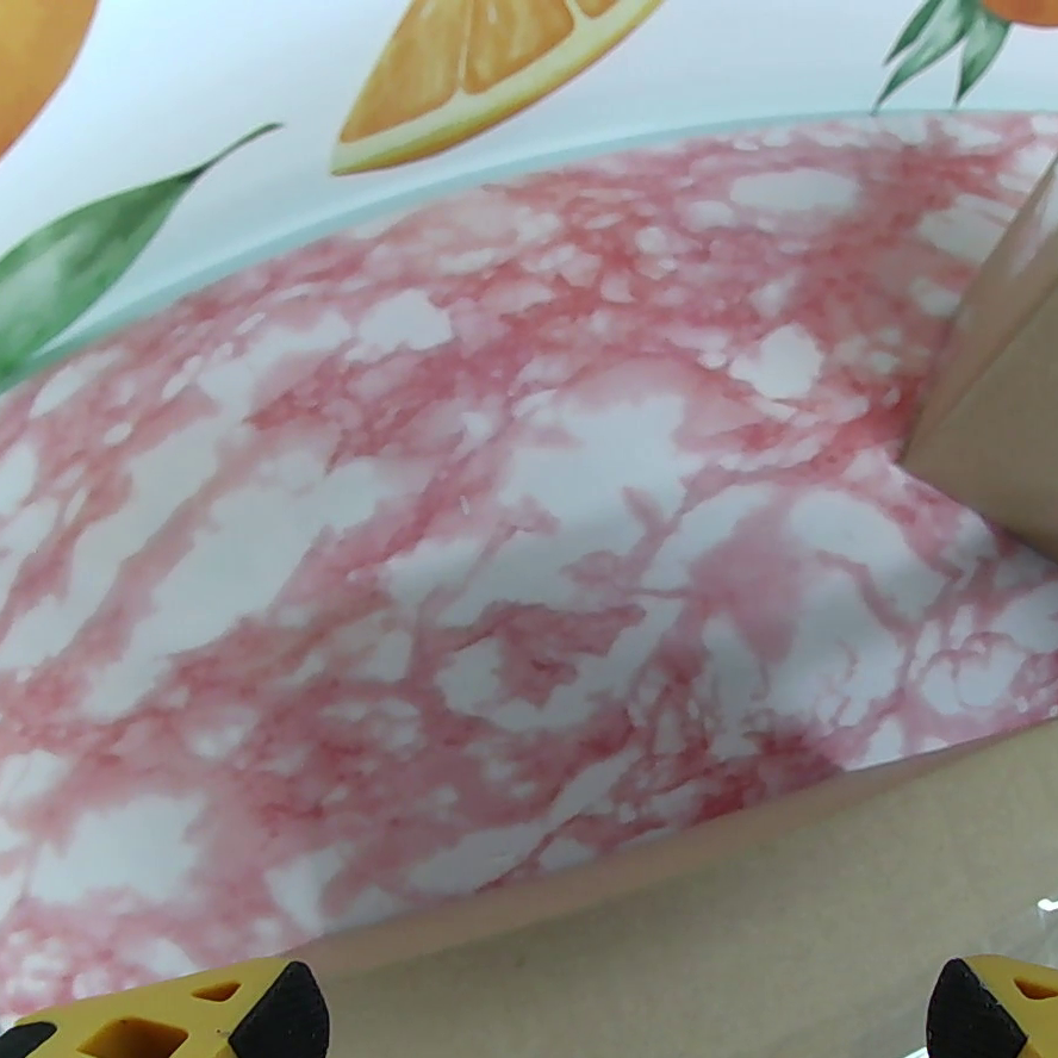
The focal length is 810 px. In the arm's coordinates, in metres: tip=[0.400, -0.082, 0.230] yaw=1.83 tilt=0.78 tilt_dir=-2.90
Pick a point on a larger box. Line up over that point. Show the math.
Larger box: pixel (684, 1019)
Spot straight below the gripper: (574, 939)
Offset right in the image ≈ 0.022 m
Offset up in the image ≈ -0.016 m
Image right, in the arm's axes = (cos(yaw), sin(yaw)) = (cos(1.83), sin(1.83)) = (-0.256, 0.967)
Image up, in the arm's axes = (-sin(yaw), cos(yaw)) = (-0.967, -0.256)
Move = offset right · image right + offset up · image up = 0.022 · (-0.256, 0.967) + (-0.016) · (-0.967, -0.256) = (0.010, 0.025) m
Goal = tip + move = (0.400, -0.082) + (0.010, 0.025) = (0.410, -0.057) m
Length of the move = √(0.010² + 0.025²) = 0.027 m
Lined up before the move (within 0.02 m)? 0.027 ≥ 0.02, so no
